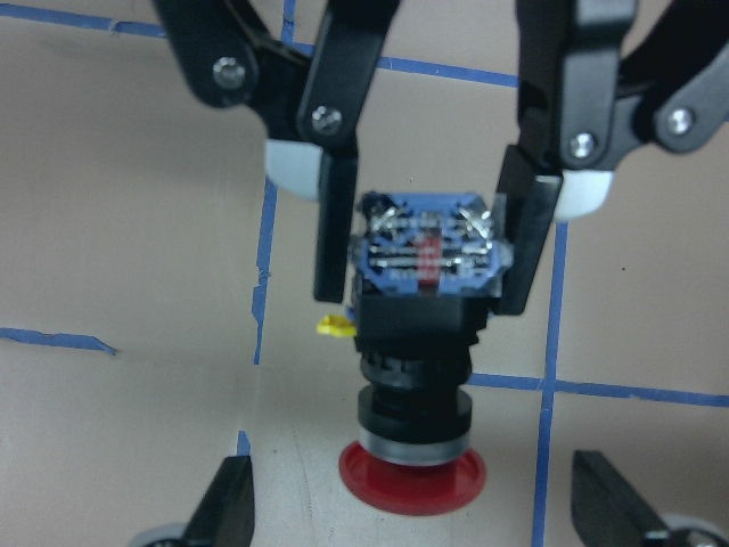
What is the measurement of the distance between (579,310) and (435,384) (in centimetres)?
29.1

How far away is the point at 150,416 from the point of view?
0.398m

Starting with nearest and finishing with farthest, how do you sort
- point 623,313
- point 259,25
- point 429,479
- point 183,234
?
point 259,25 < point 429,479 < point 183,234 < point 623,313

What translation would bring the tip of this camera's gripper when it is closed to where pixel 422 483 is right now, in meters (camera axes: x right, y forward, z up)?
(0.008, 0.043, -0.023)

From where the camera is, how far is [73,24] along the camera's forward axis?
402 millimetres

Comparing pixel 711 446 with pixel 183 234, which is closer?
pixel 183 234

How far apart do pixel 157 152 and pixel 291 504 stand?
0.290 m

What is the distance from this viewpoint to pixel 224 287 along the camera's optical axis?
407 millimetres

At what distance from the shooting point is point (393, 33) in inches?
16.95

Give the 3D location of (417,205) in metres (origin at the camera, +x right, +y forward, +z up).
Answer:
(0.016, 0.171, 0.022)

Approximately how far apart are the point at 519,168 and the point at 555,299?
1.008 ft

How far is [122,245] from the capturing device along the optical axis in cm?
40.0

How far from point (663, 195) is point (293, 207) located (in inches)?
12.31

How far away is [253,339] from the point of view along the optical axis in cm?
40.8

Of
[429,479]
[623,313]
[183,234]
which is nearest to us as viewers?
[429,479]

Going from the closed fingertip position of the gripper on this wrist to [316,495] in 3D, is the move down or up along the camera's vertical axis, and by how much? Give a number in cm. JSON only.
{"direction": "down", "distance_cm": 11.4}

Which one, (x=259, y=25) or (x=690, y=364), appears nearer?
(x=259, y=25)

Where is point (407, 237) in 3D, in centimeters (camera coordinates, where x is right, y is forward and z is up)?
(1.2, 16.9, 1.1)

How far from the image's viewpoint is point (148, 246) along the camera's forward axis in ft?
1.319

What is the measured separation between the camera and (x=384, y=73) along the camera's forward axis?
16.81 inches

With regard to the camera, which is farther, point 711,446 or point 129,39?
point 711,446

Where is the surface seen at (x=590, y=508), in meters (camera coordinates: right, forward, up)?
(0.056, 0.134, -0.060)

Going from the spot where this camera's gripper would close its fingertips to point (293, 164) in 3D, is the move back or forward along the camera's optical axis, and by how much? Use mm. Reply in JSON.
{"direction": "back", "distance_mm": 26}

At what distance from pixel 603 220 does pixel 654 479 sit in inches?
8.66

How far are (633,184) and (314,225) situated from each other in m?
0.271

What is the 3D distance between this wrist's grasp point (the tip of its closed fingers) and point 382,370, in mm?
37

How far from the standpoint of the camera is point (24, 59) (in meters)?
0.397
